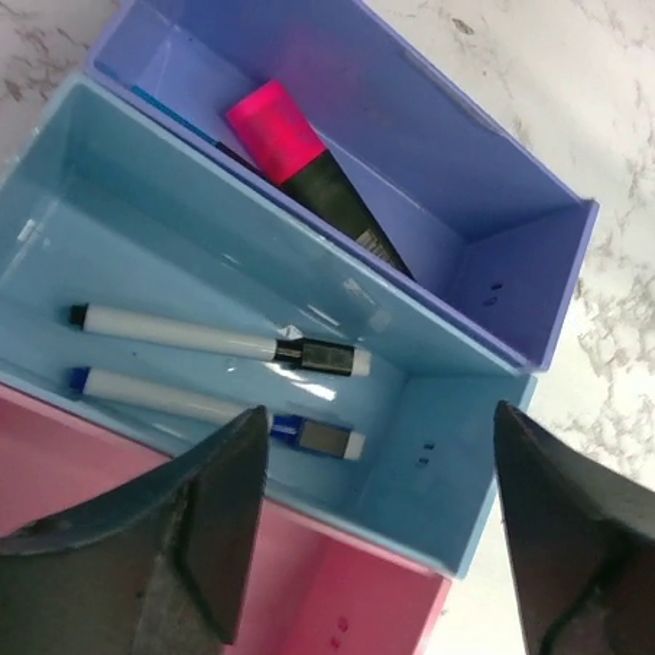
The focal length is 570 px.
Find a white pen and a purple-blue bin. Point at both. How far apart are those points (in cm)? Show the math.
White pen: at (305, 353), depth ≈ 22.4 cm
Purple-blue bin: at (487, 230), depth ≈ 26.4 cm
Offset in the image plane ≈ 9.7 cm
Depth offset = 26.4 − 22.4 = 4.0 cm
Straight-line distance = √(offset in the image plane² + depth offset²) = √(9.7² + 4.0²) = 10.5 cm
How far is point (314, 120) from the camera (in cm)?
23.8
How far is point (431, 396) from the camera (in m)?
0.242
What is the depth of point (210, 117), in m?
0.220
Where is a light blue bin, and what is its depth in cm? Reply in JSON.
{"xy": [109, 213], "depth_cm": 20.0}
